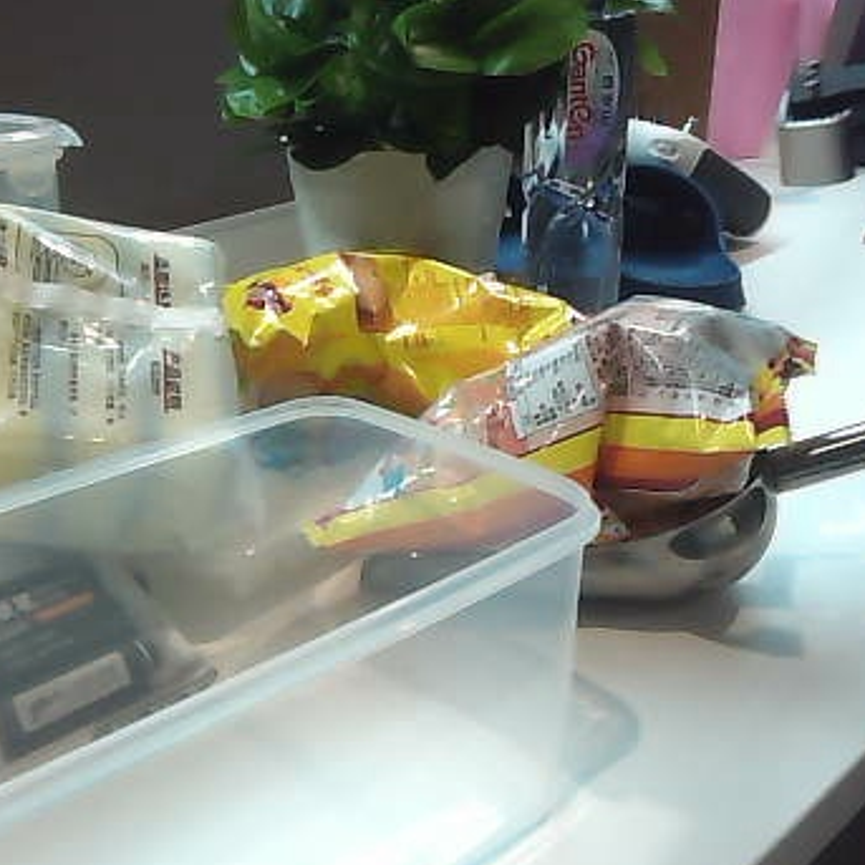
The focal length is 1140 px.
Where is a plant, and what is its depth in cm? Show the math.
Position in the image: (427, 39)
Endpoints: (233, 16), (572, 44)
Size in pixels = sqrt((572 - 233)**2 + (44 - 16)**2) = 340 px
Real size ~ 20.2 cm
Depth = focal length * real size / size in pixels = 1140 * 20.2 / 340 = 67.7 cm
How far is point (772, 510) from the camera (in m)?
0.439
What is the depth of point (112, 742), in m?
0.243
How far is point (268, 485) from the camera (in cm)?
41.0
